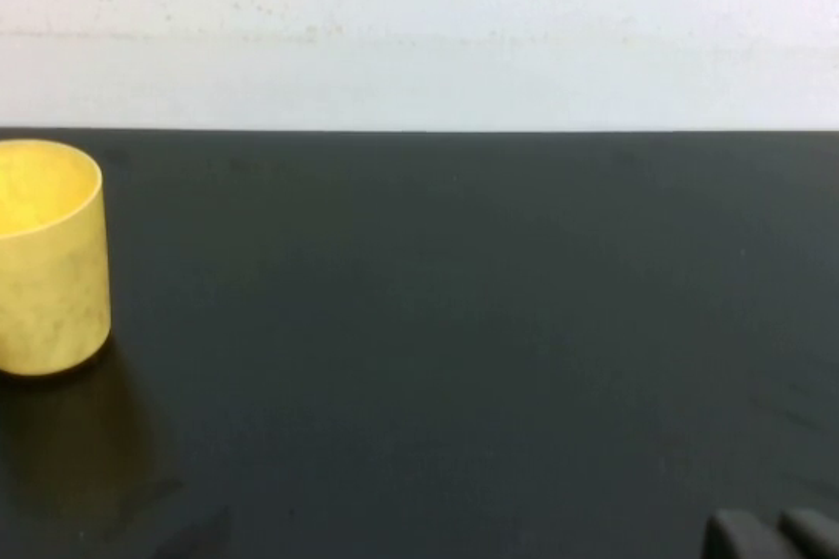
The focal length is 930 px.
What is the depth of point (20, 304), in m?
0.42
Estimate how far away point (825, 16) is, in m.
0.63
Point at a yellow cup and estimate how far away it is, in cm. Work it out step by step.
Position in the image: (6, 214)
Endpoints: (1, 142), (18, 373)
Size in pixels = √((18 - 1)² + (373 - 142)²) = 232 px
Actual size ≈ 11.5 cm
Distance from the camera = focal length × actual size / size in pixels = 930 × 11.5 / 232 = 46.1 cm
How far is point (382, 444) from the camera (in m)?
0.42
